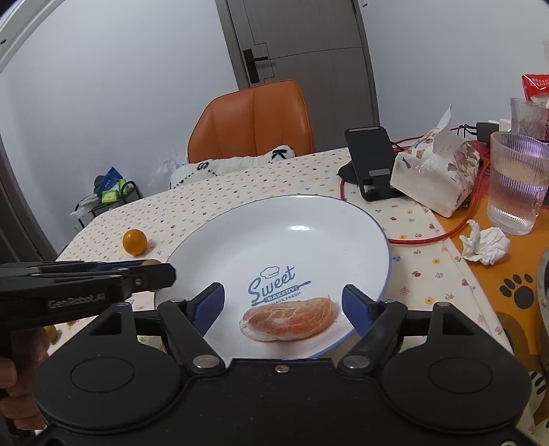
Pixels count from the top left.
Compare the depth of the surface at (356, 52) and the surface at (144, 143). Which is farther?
surface at (144, 143)
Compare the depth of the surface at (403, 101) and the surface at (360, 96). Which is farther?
surface at (360, 96)
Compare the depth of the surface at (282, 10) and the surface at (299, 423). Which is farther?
surface at (282, 10)
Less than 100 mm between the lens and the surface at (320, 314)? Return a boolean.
false
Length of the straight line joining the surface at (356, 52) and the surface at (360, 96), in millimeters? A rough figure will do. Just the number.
316
